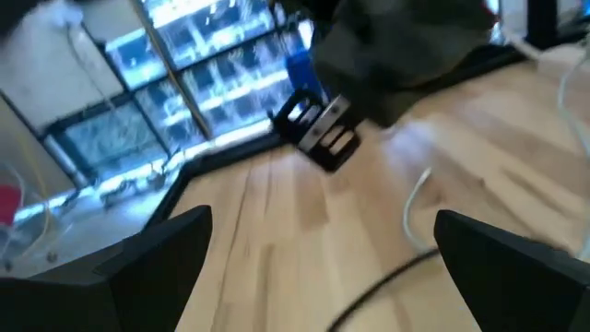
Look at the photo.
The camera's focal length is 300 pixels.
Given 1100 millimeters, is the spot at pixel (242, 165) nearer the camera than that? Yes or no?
yes
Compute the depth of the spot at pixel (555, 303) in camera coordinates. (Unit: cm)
about 6.2 centimeters
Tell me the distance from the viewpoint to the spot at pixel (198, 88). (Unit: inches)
about 106.7 inches
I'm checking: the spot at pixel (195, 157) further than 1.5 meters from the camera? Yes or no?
no
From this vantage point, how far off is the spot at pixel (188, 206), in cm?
about 53.1 centimeters
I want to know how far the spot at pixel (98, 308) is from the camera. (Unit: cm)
about 5.4 centimeters
